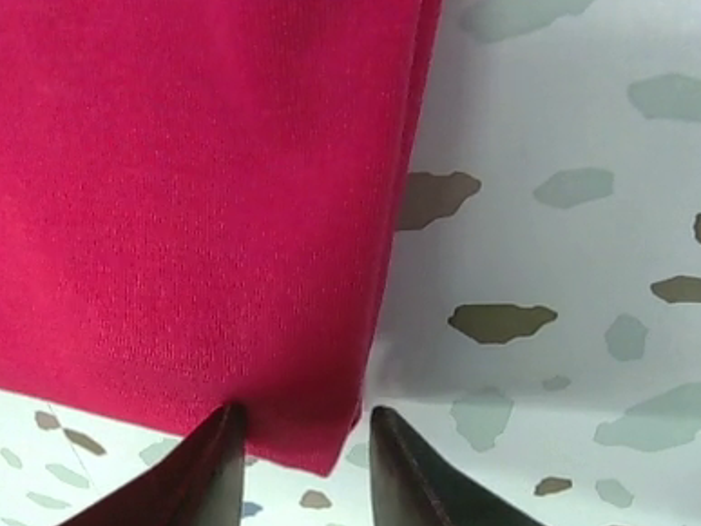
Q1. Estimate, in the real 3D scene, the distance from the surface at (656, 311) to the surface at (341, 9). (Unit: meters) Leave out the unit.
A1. 0.074

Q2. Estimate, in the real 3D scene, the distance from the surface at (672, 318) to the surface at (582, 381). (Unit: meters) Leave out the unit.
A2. 0.023

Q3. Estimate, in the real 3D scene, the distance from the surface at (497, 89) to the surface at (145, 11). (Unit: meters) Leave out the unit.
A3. 0.051

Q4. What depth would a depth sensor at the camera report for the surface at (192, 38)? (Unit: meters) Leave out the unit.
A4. 0.102

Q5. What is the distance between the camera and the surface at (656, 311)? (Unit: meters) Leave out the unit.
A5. 0.125

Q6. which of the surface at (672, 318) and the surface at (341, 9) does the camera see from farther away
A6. surface at (672, 318)

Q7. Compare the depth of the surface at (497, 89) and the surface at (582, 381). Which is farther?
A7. surface at (582, 381)

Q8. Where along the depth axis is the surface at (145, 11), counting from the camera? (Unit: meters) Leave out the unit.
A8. 0.101

